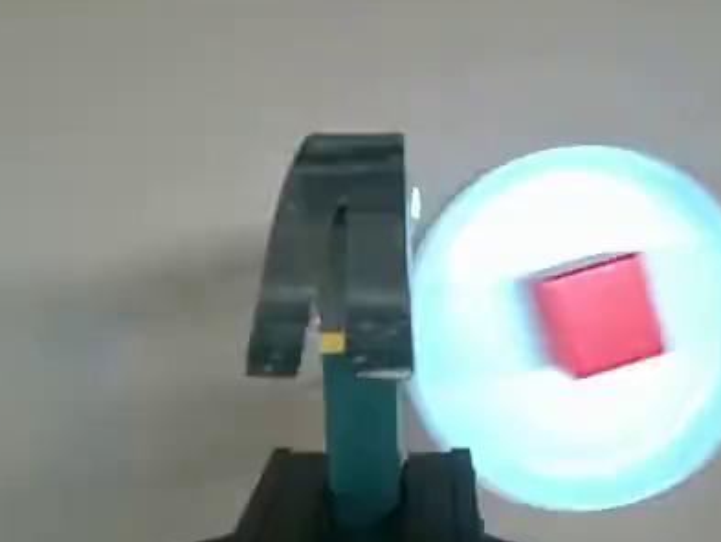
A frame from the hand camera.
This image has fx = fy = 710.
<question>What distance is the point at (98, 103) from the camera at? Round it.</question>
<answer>37 cm</answer>
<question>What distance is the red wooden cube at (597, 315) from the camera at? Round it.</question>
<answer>32 cm</answer>
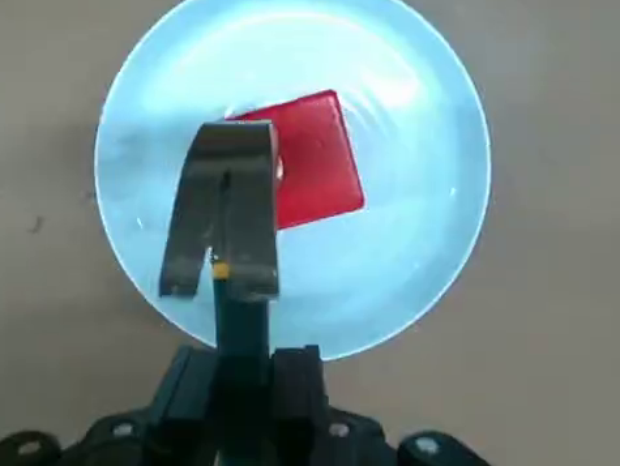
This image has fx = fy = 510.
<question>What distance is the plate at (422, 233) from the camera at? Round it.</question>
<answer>26 cm</answer>
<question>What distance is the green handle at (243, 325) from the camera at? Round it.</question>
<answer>12 cm</answer>
